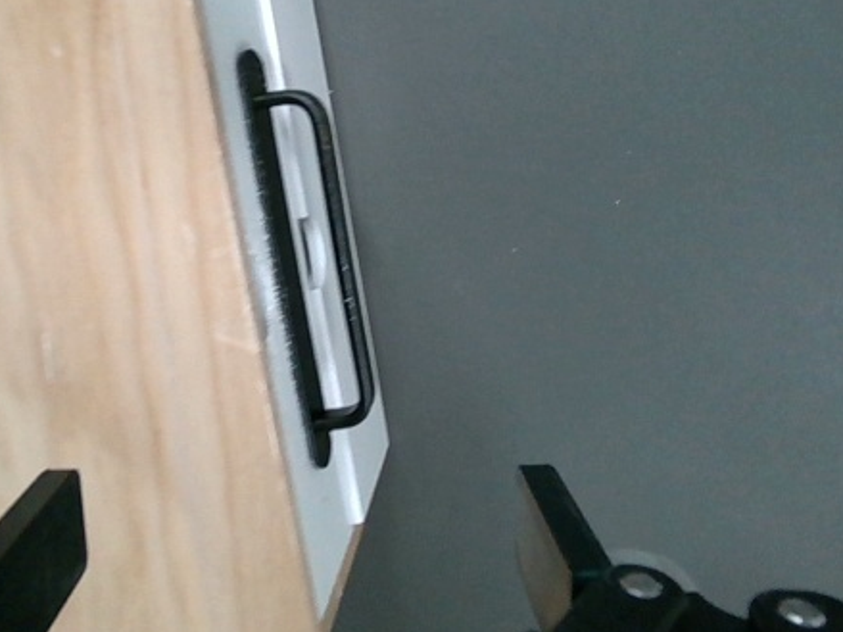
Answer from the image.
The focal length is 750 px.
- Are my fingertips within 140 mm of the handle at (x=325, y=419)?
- No
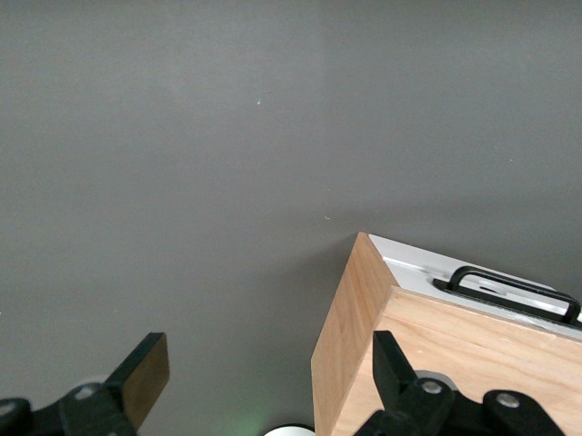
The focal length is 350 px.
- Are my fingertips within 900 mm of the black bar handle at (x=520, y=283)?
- Yes
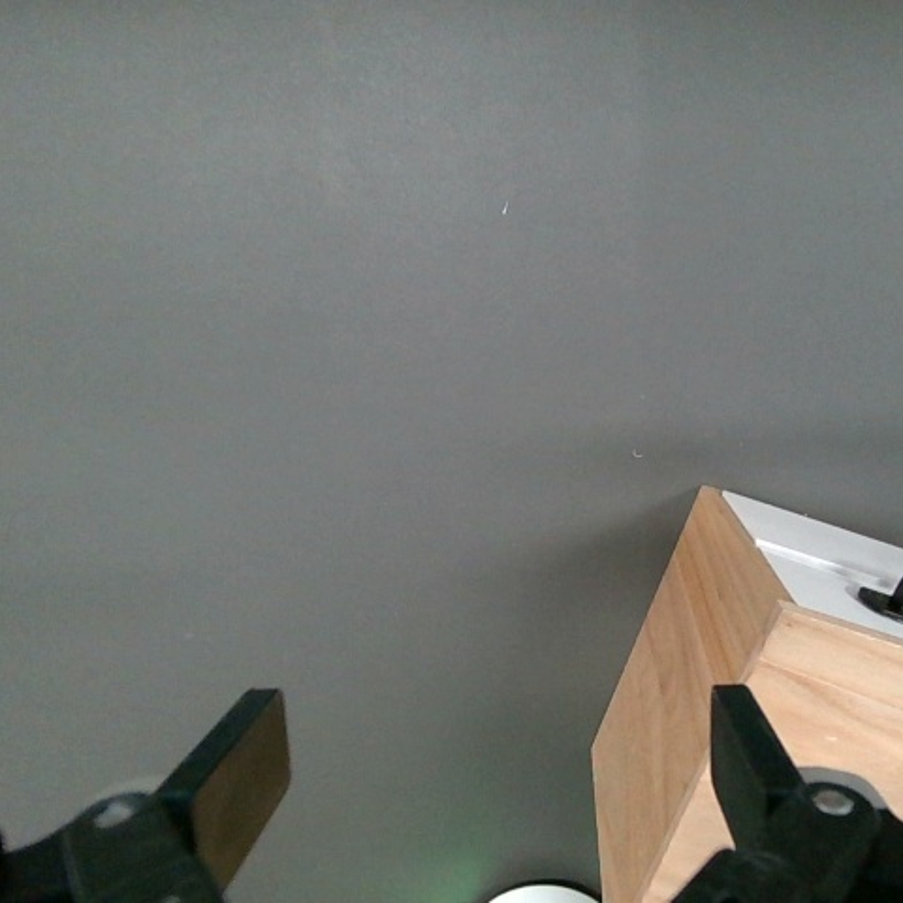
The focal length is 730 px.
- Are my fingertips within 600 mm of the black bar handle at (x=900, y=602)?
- Yes
